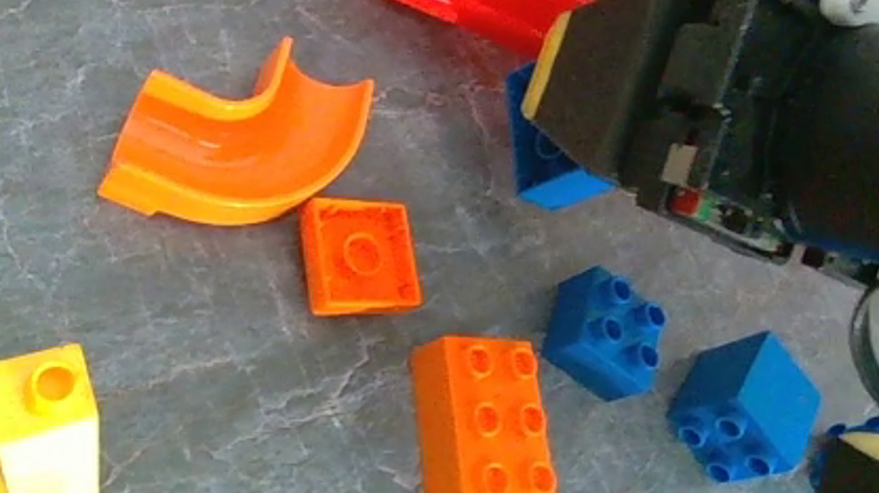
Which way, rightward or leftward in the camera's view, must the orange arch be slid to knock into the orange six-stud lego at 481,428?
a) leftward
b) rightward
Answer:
b
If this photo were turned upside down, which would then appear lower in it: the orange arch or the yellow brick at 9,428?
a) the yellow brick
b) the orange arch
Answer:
b
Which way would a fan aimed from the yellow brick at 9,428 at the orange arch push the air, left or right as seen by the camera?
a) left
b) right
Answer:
b
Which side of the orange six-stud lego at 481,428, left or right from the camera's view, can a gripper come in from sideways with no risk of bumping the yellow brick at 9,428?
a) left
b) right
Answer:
b
